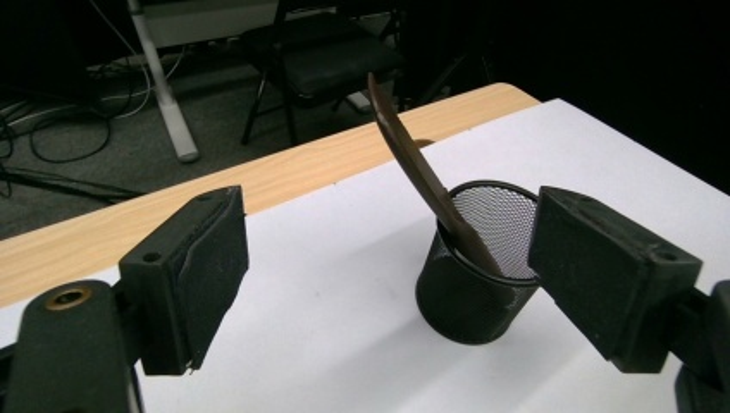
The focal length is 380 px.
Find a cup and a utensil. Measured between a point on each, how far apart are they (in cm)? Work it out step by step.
Cup: at (472, 300), depth ≈ 25.2 cm
Utensil: at (470, 245), depth ≈ 24.4 cm
Gap in the image plane ≈ 3.8 cm
Depth gap = 25.2 - 24.4 = 0.8 cm
Straight-line distance = √(gap in the image plane² + depth gap²) = √(3.8² + 0.8²) = 3.9 cm
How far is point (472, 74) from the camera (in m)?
1.43
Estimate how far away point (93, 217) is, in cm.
37.4
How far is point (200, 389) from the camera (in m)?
0.26
